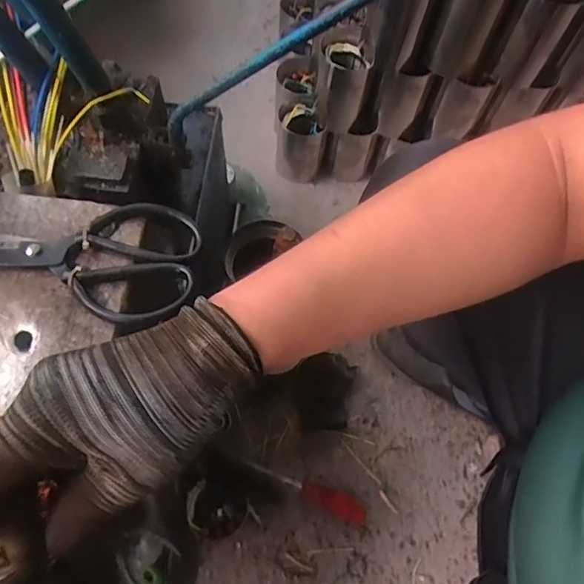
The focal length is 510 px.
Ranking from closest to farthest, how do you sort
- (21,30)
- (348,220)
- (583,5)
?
(348,220)
(21,30)
(583,5)

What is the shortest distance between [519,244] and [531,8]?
1.730 ft

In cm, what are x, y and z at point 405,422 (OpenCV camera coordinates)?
(17.6, 20.3, 79.5)

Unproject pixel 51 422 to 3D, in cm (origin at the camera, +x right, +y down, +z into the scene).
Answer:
(-10.8, 5.9, 22.8)

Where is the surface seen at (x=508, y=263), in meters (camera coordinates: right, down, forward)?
(0.130, -0.017, 0.308)

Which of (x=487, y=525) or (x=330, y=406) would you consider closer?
(x=487, y=525)

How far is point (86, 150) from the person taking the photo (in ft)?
1.749

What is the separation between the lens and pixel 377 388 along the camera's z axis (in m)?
0.821

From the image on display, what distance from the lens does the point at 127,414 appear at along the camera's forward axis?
0.772 feet

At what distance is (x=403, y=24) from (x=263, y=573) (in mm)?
788

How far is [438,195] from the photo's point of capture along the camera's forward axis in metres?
0.302

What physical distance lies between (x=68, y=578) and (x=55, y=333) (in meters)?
0.165

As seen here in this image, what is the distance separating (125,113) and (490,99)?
1.889 ft

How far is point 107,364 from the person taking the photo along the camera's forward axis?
9.64 inches

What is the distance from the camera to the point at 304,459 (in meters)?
0.767

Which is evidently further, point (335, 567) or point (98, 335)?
point (335, 567)

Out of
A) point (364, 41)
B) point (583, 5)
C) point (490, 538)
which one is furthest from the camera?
point (364, 41)

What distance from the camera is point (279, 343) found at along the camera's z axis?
0.272 meters

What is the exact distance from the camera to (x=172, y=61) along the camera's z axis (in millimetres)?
1161

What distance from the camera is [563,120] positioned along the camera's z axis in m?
0.303

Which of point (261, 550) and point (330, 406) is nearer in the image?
point (261, 550)

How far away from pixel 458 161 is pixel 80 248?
10.89 inches

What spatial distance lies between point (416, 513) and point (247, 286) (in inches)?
23.74
